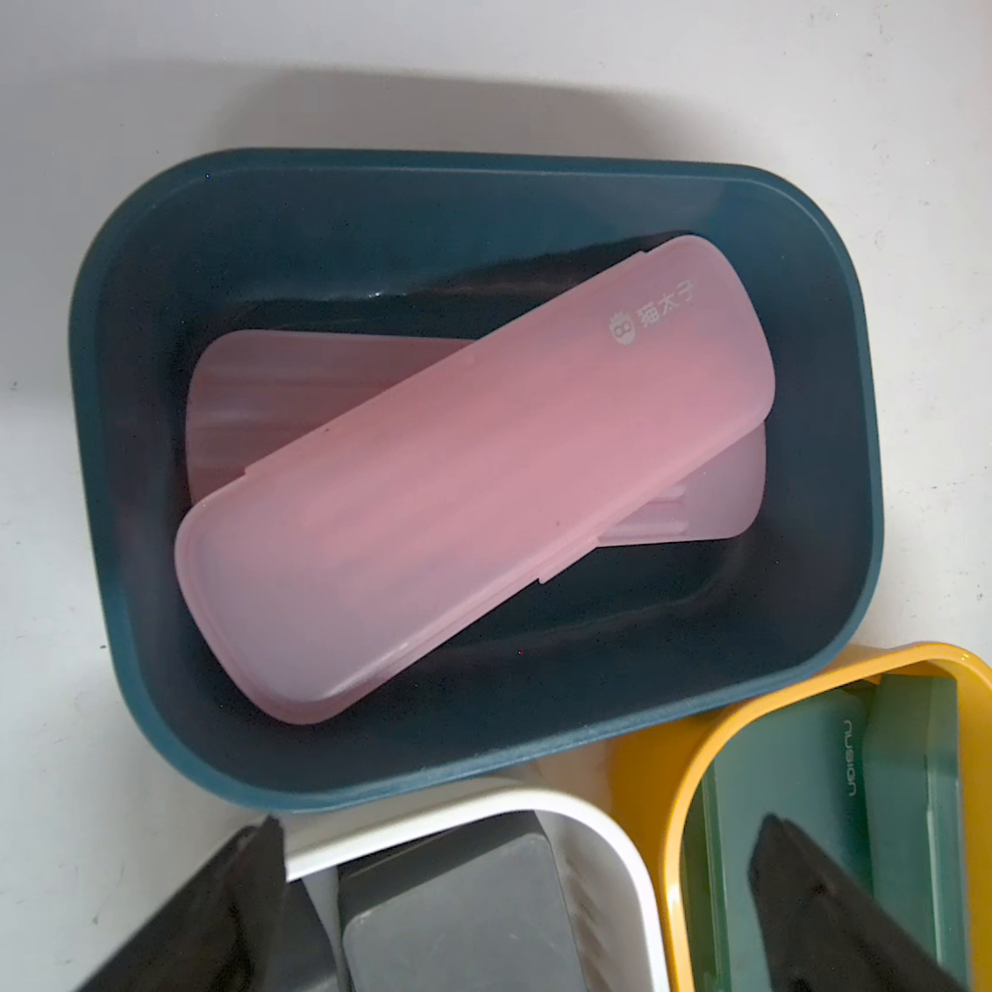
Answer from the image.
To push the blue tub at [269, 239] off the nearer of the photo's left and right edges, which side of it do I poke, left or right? right
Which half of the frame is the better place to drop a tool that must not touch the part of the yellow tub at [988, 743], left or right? left
